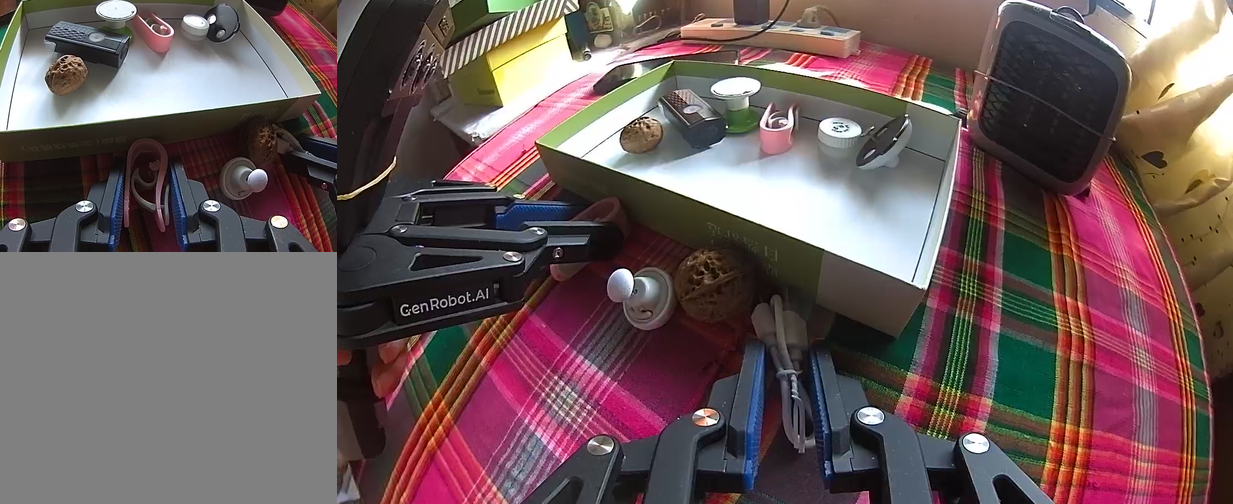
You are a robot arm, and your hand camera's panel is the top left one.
What's the grasp width for the walnut at pixel (65, 73)? ~3.0 centimetres
What depth would a depth sensor at the camera report for the white knob at pixel (242, 178)? ~11.5 centimetres
what depth is the white cap at pixel (194, 25) at ~19.7 centimetres
between the pink clip at pixel (154, 32) and the walnut at pixel (65, 73) which is further from camera The pink clip
